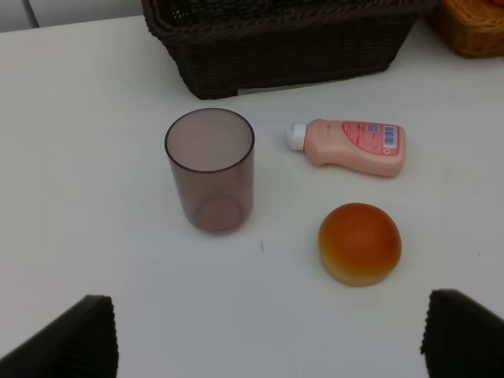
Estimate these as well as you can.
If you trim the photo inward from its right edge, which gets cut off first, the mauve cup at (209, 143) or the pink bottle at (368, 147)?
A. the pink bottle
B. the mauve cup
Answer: A
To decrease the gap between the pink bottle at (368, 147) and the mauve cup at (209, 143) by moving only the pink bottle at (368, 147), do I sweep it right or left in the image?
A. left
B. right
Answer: A
